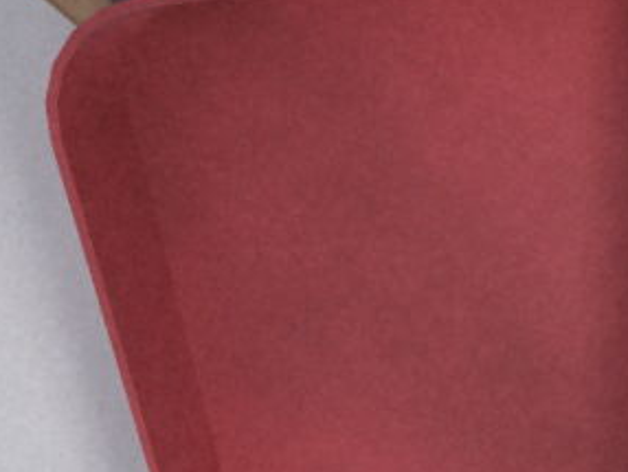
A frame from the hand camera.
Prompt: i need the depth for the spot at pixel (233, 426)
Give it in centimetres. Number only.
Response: 22.8

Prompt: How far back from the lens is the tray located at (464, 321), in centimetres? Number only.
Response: 20.9

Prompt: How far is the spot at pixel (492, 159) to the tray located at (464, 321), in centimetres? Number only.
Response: 4.9

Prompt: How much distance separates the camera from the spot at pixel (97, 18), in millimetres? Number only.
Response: 144

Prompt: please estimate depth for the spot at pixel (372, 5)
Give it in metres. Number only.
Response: 0.179

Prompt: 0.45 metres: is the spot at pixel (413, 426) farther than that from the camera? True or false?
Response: False

